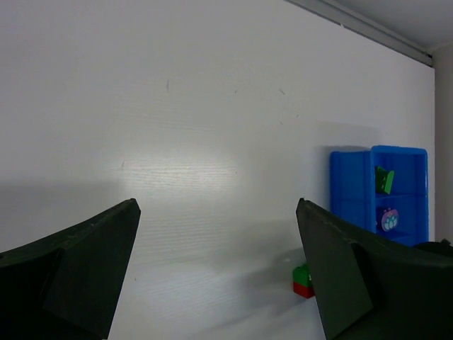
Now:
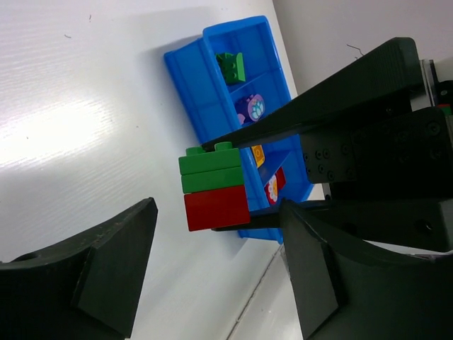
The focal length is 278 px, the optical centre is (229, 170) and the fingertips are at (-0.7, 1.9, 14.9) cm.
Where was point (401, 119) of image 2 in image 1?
out of view
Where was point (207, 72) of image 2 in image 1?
[362, 176]
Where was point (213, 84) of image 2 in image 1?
[364, 187]
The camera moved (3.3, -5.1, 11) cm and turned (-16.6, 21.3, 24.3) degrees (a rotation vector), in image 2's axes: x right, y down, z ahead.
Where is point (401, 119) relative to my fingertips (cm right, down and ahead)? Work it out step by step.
Match in image 1: out of view, so can't triangulate
Depth ≈ 13.3 cm
Right of the camera = (x − centre x) × depth ÷ focal length = (401 − 229) × 13.3 ÷ 278 = 8.2 cm
Down from the camera = (y − centre y) × depth ÷ focal length = (119 − 170) × 13.3 ÷ 278 = -2.4 cm
Offset = (right, down, depth) − fingertips = (8.2, -2.4, 13.3) − (-0.7, 1.9, 14.9) = (8.9, -4.3, -1.6) cm
Between the fingers? no
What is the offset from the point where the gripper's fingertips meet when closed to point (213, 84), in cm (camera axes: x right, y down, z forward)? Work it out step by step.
Match in image 1: (364, 187)
Lens distortion: small
Corrected for the turn = (364, 187) rotated by (16.6, -21.3, -24.3) degrees = (236, 75)
Parallax in x = 236 − 213 = 23 px
Pixels from centre = 236 − 229 = 7 px
Depth = (focal length × move right − pixels from centre × move ahead) ÷ parallax = (278 × 3.3 − 7 × 11) ÷ 23 = (917.4 − 77) ÷ 23 = 840.4 ÷ 23 = 36.5 cm
Right of the camera = (x − centre x) × depth ÷ focal length = (213 − 229) × 36.5 ÷ 278 = -2.1 cm
Down from the camera = (y − centre y) × depth ÷ focal length = (84 − 170) × 36.5 ÷ 278 = -11.3 cm
Offset = (right, down, depth) − fingertips = (-2.1, -11.3, 36.5) − (-0.7, 1.9, 14.9) = (-1.4, -13.2, 21.6) cm
Between the fingers? no
